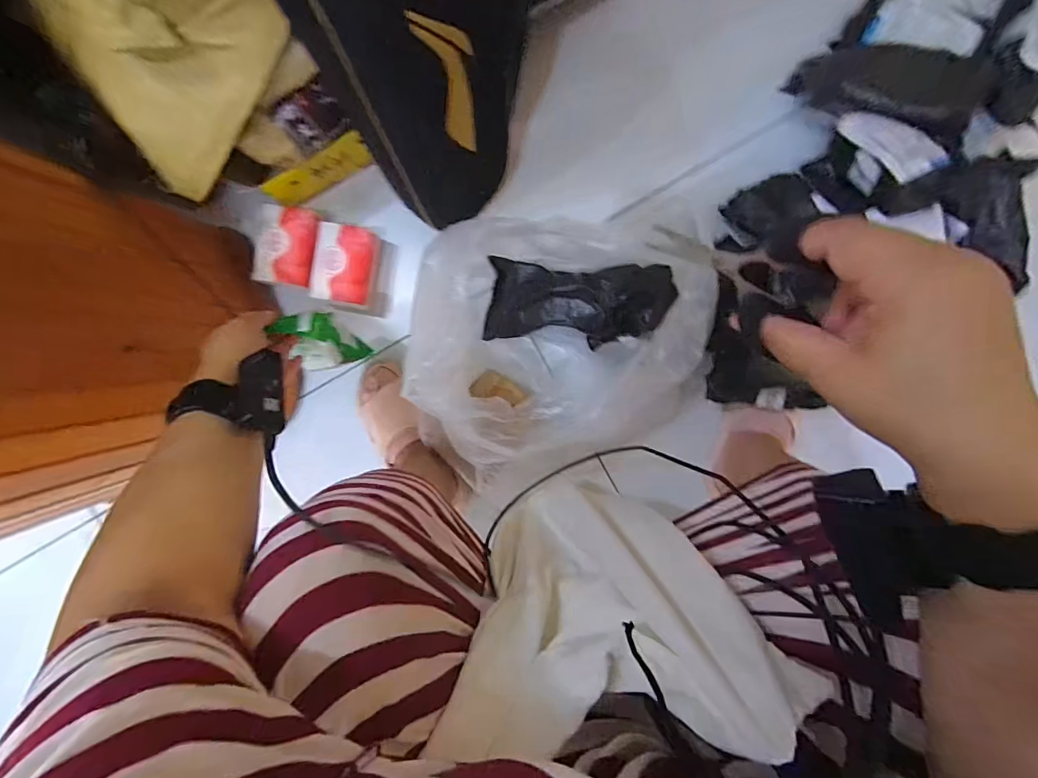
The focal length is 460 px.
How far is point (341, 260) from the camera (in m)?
0.68
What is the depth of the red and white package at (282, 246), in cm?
71.4
